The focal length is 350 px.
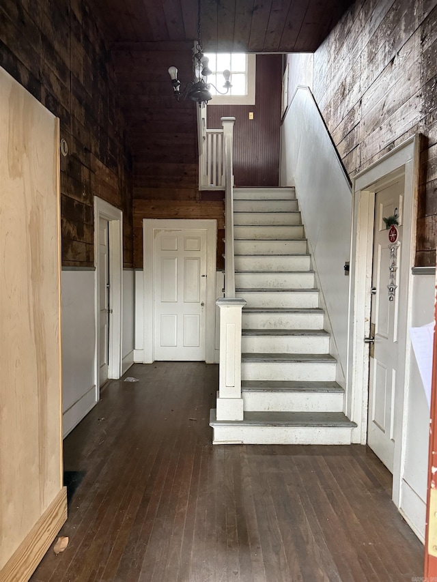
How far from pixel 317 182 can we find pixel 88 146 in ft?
7.91

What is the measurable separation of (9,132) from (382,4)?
8.08ft

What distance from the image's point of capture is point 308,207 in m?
4.34

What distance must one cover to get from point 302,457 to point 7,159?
8.52 ft

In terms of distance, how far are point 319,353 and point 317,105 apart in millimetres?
2741

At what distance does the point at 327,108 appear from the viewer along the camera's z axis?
11.7ft

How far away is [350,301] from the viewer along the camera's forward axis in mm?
2855

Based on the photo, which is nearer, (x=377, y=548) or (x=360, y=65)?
(x=377, y=548)

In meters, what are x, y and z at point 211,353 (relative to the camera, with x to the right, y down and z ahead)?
(-0.11, 0.93, 5.23)

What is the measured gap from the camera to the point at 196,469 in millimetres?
2465

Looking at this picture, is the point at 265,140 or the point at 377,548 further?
the point at 265,140

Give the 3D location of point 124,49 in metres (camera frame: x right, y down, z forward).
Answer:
(-1.02, -2.63, 3.85)

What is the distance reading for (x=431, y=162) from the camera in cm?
180

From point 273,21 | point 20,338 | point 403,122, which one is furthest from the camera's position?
point 273,21

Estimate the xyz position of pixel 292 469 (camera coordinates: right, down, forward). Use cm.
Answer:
(52, 125, 247)

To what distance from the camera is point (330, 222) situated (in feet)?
11.3

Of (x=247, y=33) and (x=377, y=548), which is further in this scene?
(x=247, y=33)

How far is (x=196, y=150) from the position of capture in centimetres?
493

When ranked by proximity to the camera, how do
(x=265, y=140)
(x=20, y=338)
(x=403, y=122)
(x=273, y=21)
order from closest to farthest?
(x=20, y=338) → (x=403, y=122) → (x=273, y=21) → (x=265, y=140)

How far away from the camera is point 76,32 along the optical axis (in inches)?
118

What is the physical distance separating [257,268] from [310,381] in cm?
148

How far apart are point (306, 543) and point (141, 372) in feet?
10.7

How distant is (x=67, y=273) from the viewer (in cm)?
289
